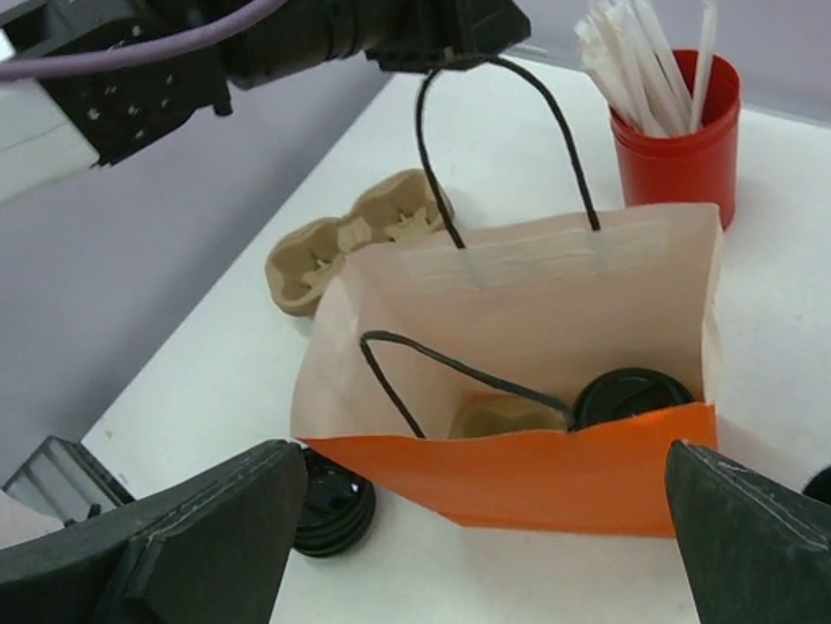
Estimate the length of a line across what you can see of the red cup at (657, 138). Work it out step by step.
Physical size: about 10.1 cm
Opposite edges: (614, 136), (736, 144)
Apparent size = sqrt((736 - 614)^2 + (144 - 136)^2) = 122 px
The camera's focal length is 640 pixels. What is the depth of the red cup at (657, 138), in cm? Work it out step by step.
Depth = focal length * physical size / apparent size = 640 * 10.1 / 122 = 53.0 cm
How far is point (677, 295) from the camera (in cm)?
38.1
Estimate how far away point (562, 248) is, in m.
0.36
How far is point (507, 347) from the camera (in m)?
0.46
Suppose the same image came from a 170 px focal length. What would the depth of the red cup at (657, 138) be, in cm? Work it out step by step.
Depth = focal length * physical size / apparent size = 170 * 10.1 / 122 = 14.1 cm
